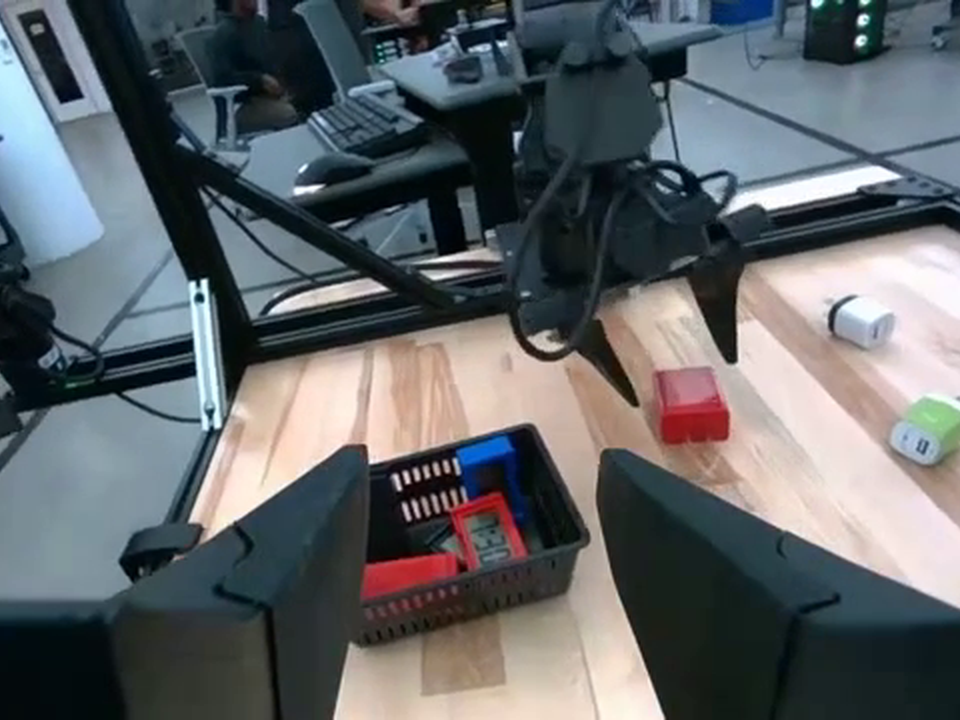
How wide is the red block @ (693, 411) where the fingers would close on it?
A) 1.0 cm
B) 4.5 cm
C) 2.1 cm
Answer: B
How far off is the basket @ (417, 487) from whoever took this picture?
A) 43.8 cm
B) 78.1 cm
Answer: A
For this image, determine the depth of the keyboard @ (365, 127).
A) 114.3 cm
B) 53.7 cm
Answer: A
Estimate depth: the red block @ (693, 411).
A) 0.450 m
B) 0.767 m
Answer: A
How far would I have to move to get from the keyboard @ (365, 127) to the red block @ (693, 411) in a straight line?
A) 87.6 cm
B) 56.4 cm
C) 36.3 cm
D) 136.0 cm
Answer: A
